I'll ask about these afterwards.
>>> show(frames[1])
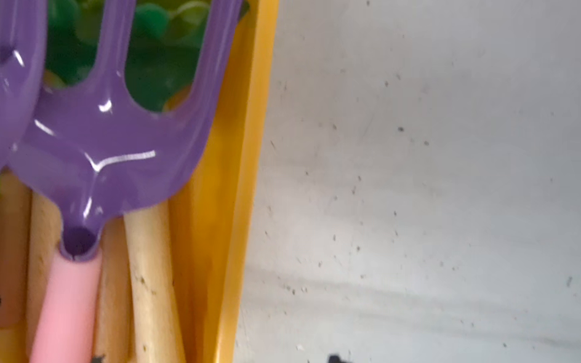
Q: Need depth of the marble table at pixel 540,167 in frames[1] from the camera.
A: 211 mm
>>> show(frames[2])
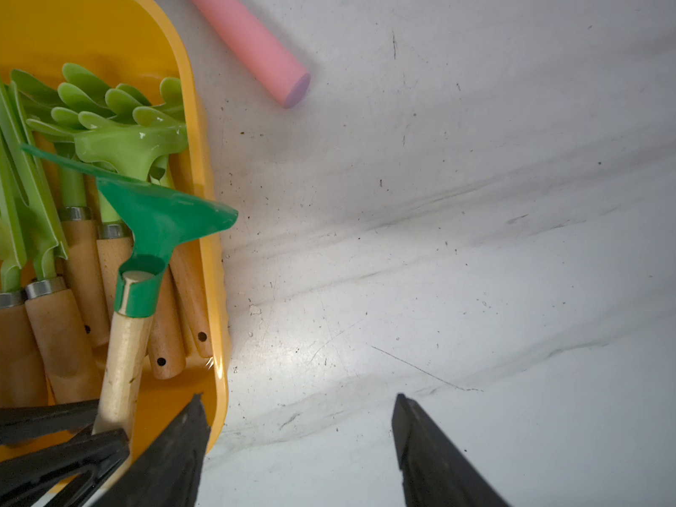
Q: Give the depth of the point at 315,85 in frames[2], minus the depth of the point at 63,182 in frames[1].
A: 71 mm
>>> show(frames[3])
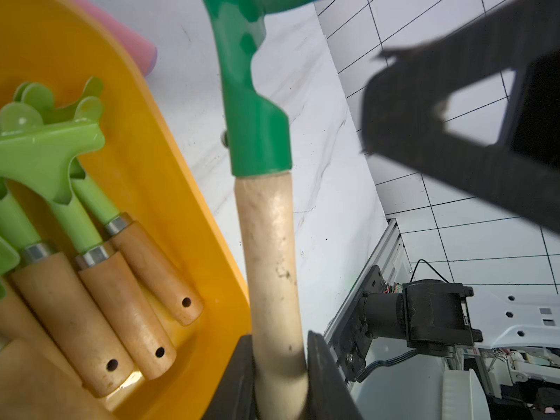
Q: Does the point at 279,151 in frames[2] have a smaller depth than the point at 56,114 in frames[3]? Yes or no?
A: no
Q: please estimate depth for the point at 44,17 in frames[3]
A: 114 mm
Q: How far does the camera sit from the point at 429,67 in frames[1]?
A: 196 mm
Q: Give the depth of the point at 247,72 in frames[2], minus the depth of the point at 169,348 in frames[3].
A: 33 mm
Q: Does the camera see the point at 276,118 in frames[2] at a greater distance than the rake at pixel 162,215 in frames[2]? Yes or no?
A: yes
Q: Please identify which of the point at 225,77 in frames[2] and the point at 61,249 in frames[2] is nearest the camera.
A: the point at 61,249 in frames[2]
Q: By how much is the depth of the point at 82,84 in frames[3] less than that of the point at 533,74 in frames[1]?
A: 65 mm
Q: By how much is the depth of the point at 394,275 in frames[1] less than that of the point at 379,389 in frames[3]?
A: 205 mm
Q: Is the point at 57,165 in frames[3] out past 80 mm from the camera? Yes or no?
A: yes
